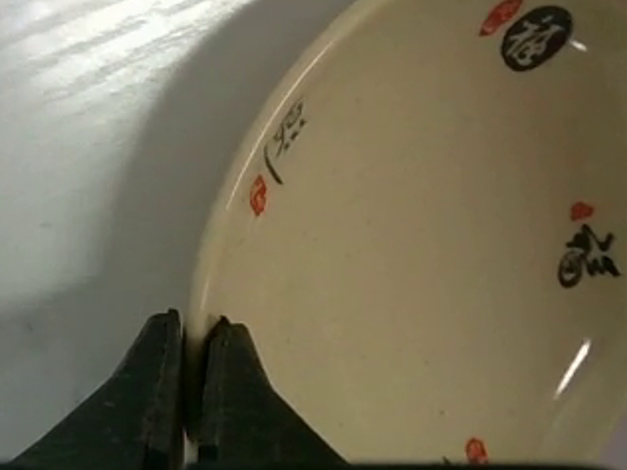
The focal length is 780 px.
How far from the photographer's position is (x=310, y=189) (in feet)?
0.546

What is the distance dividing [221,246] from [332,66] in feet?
0.141

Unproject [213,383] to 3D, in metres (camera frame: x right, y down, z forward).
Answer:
(-0.014, 0.021, 0.108)

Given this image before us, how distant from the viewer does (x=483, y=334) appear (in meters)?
0.204

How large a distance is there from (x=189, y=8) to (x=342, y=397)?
0.311ft

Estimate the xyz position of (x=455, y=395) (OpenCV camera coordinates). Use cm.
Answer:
(3.6, 4.1, 20.4)

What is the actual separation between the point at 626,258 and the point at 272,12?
0.119m

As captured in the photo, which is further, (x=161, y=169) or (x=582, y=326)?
(x=582, y=326)

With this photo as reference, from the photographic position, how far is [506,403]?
0.213m

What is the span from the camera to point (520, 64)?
184mm

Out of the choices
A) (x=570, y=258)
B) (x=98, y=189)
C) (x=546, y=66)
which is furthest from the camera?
(x=570, y=258)

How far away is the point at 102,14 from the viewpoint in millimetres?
146

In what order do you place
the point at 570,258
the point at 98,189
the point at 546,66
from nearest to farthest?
1. the point at 98,189
2. the point at 546,66
3. the point at 570,258

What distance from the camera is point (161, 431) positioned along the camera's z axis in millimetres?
91

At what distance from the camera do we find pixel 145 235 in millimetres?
161

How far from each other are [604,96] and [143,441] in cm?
15.6

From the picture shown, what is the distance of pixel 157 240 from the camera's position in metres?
0.162

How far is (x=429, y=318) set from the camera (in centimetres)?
19.4

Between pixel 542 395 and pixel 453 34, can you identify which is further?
pixel 542 395

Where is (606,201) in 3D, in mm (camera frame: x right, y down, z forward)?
(76, -9, 211)

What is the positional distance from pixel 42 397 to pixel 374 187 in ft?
0.279

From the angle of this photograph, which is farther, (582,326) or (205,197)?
(582,326)

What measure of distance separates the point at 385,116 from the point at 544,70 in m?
0.044
